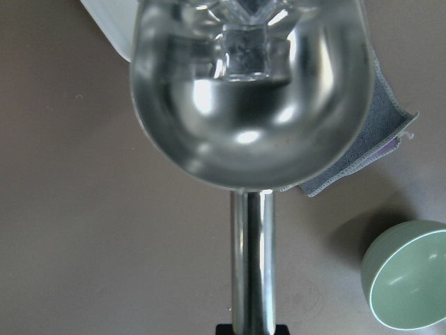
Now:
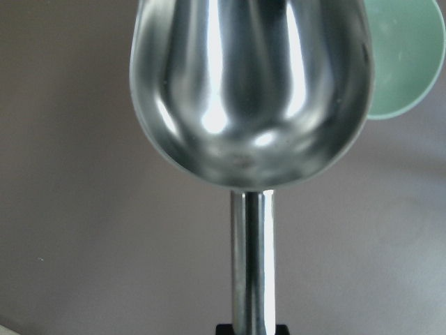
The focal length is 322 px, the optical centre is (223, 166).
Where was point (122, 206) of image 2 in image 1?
[154, 315]
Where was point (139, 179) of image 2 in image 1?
[176, 298]
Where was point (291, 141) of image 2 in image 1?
moved
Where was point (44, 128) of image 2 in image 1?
[105, 244]
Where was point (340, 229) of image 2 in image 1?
out of view
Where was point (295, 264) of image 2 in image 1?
out of view
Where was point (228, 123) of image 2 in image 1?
moved
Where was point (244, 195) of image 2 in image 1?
moved
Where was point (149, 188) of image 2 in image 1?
[183, 306]
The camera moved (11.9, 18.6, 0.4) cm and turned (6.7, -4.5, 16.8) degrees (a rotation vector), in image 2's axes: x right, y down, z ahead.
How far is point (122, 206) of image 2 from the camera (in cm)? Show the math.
Match in image 1: (154, 315)
Lens distortion: small
Without the rotation = (154, 315) rotated by (-6.7, 4.5, -16.8) degrees = (230, 373)
Disparity in y = 373 - 206 = 167 px
Pixels from centre = 373 - 166 = 207 px
Depth = (focal length × move down - pixels from centre × move ahead) / disparity = (322 × 18.6 - 207 × 0.4) / 167 = (5989.2 - 82.8) / 167 = 5906.4 / 167 = 35.4 cm
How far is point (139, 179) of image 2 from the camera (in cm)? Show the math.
Match in image 1: (176, 298)
Lens distortion: small
Without the rotation = (176, 298) rotated by (-6.7, 4.5, -16.8) degrees = (247, 348)
Disparity in y = 348 - 179 = 169 px
Pixels from centre = 348 - 166 = 182 px
Depth = (focal length × move down - pixels from centre × move ahead) / disparity = (322 × 18.6 - 182 × 0.4) / 169 = (5989.2 - 72.8) / 169 = 5916.4 / 169 = 35.0 cm
